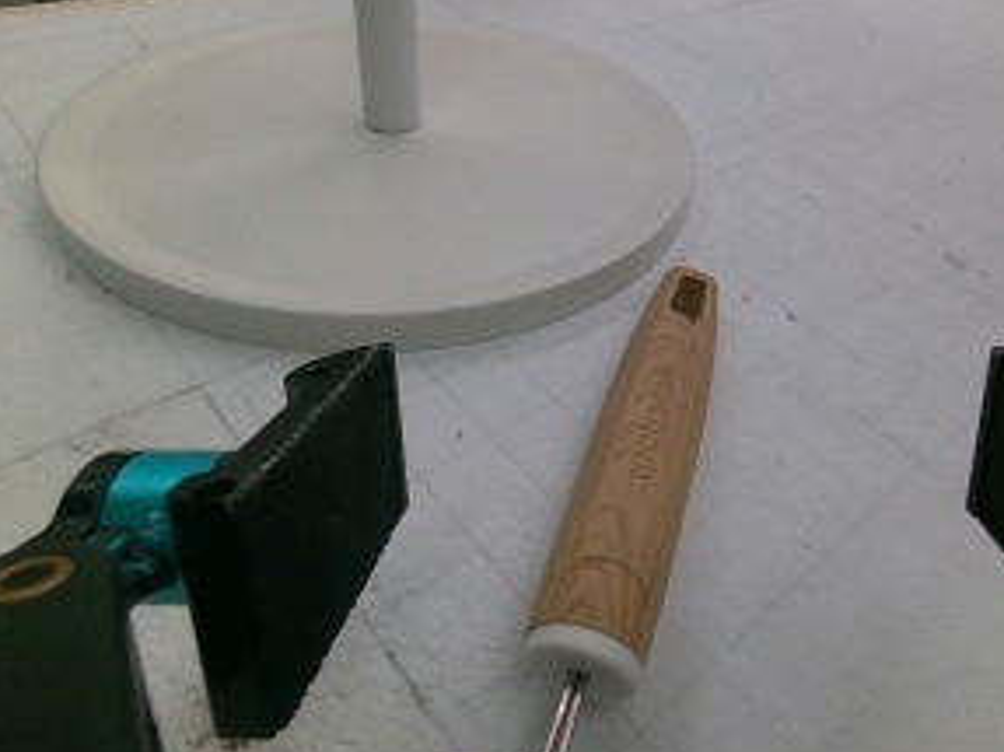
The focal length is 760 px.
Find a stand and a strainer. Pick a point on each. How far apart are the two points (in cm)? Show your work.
Stand: at (365, 180), depth: about 23.7 cm
Strainer: at (634, 480), depth: about 15.1 cm
Difference in the image plane: about 11.4 cm
Depth difference = 23.7 - 15.1 = 8.6 cm
Straight-line distance = sqrt(difference in the image plane^2 + depth difference^2) = sqrt(11.4^2 + 8.6^2) = 14.3 cm
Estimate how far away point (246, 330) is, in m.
0.19
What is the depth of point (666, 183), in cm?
25.5
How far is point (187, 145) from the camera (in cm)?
24.0
